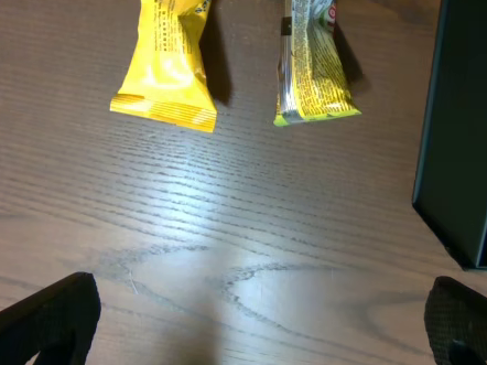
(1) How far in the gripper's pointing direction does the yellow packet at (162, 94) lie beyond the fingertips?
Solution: Approximately 13.7cm.
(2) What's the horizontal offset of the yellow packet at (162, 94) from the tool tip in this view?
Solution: Best guess: 5.7cm left.
